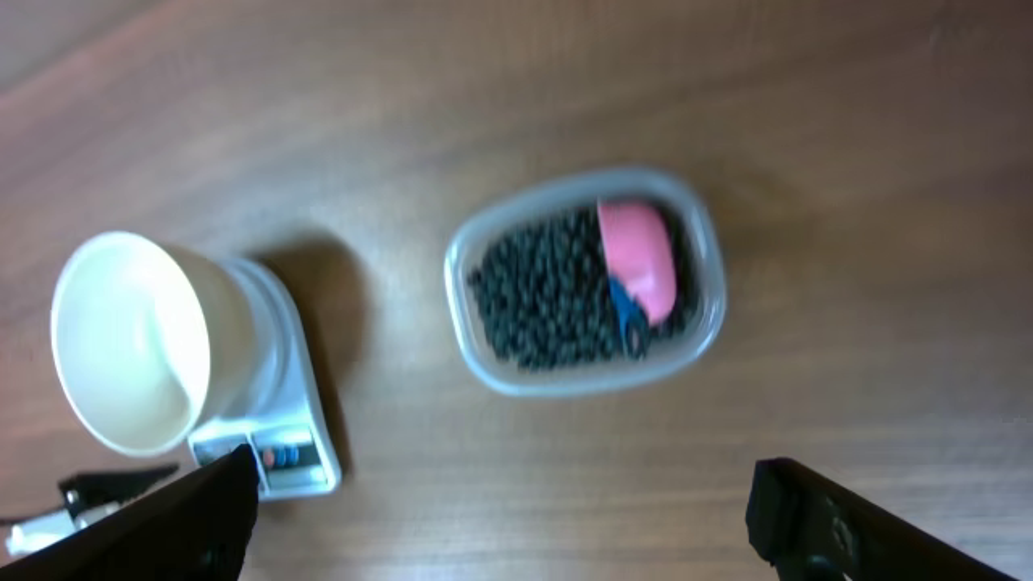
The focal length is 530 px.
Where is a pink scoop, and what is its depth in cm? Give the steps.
Location: (636, 247)
Endpoints: (628, 202), (651, 324)
Size in pixels = √((651 - 628)² + (324 - 202)²) = 124 px
True size ≈ 7.0 cm
Distance from the camera = focal length · true size / size in pixels = 530 · 7.0 / 124 = 29.9 cm
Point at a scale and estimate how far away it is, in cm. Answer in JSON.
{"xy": [275, 420], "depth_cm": 44.7}
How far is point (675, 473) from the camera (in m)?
0.365
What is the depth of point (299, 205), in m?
0.452
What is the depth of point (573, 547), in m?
0.393
